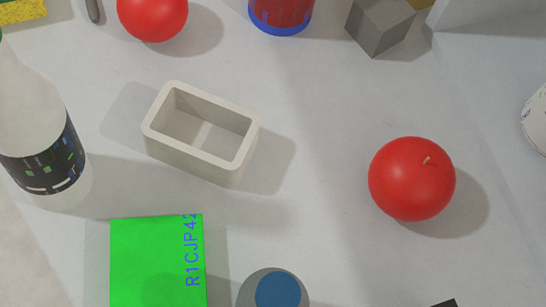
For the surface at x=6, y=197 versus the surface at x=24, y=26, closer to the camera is the surface at x=24, y=26.
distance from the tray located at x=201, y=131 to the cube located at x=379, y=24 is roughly 20.3cm
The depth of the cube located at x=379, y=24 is 58.1cm.
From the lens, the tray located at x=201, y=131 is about 56.0cm away.
